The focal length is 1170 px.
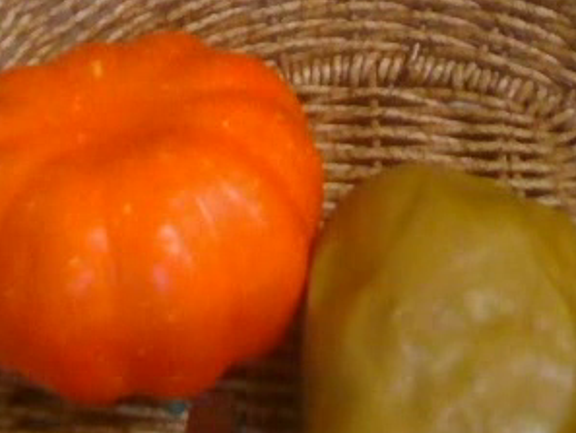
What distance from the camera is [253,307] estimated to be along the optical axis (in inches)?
8.76

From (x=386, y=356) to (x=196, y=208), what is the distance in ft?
0.143

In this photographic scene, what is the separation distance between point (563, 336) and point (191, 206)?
7.1cm

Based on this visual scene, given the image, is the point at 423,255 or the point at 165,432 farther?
the point at 165,432

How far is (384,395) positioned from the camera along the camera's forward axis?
0.205 m

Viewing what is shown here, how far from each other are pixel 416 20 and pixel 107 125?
0.093m

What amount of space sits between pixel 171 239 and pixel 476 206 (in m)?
0.058

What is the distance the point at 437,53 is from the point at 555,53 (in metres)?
0.028

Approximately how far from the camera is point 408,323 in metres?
0.210

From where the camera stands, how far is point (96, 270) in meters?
0.211

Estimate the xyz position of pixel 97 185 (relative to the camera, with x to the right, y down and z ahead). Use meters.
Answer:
(-0.035, -0.006, 0.214)

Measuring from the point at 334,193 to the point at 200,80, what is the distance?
53 millimetres

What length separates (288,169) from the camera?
231mm

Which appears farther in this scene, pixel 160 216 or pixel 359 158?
pixel 359 158

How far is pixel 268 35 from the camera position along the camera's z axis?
0.947ft

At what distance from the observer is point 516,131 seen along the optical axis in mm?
280

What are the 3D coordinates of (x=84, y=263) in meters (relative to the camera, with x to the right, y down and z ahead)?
(-0.037, 0.008, 0.211)

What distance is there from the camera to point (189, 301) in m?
0.214

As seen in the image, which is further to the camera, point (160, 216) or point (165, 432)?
point (165, 432)

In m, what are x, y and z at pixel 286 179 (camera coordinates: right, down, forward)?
(0.000, -0.007, 0.229)

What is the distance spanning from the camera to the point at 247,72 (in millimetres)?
244
